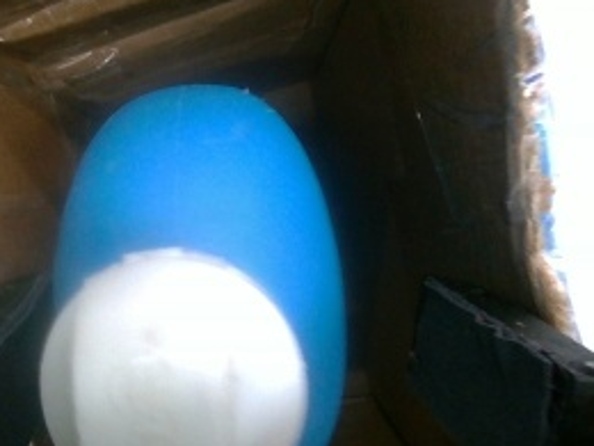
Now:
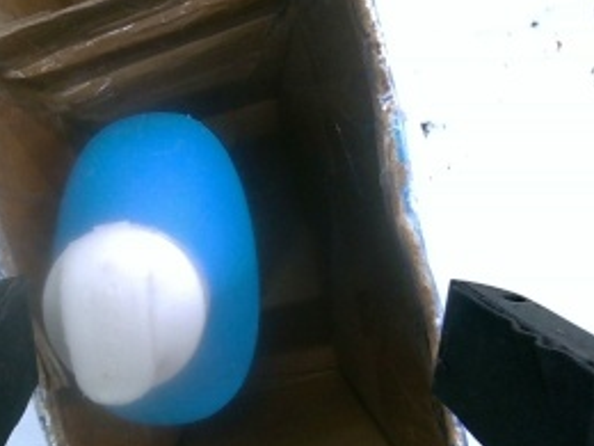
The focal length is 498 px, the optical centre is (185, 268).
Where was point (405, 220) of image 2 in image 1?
[544, 261]
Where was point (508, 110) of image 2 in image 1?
[591, 102]
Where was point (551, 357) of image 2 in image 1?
on the gripper
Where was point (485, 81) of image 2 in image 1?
[565, 66]
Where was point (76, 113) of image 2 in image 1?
[75, 91]
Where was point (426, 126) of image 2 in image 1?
hidden
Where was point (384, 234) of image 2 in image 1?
[496, 274]
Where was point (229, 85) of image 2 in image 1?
[263, 63]
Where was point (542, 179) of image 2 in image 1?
out of view
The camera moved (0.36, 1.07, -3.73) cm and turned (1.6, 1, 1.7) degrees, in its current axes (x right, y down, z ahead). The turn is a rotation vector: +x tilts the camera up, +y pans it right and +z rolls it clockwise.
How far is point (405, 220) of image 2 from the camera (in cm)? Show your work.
Same point in image 1: (544, 261)
Lens distortion: small
With the camera's turn undone = (544, 261) rotated by (-1.6, -1, -1.7) degrees = (531, 265)
Disparity in x = 531 − 405 = 126 px
Pixels from centre = 531 − 185 = 346 px
Depth = (focal length × move right − pixels from centre × move ahead) / disparity = (498 × 0.36 − 346 × (-3.73)) / 126 = (179.28 − (-1290.58)) / 126 = 1469.86 / 126 = 11.7 cm
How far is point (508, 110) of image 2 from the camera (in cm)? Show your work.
Same point in image 1: (591, 102)
Lens distortion: small
With the camera's turn undone = (591, 102) rotated by (-1.6, -1, -1.7) degrees = (568, 108)
Disparity in x = 568 − 508 = 60 px
Pixels from centre = 568 − 185 = 383 px
Depth = (focal length × move right − pixels from centre × move ahead) / disparity = (498 × 0.36 − 383 × (-3.73)) / 60 = (179.28 − (-1428.59)) / 60 = 1607.87 / 60 = 26.8 cm
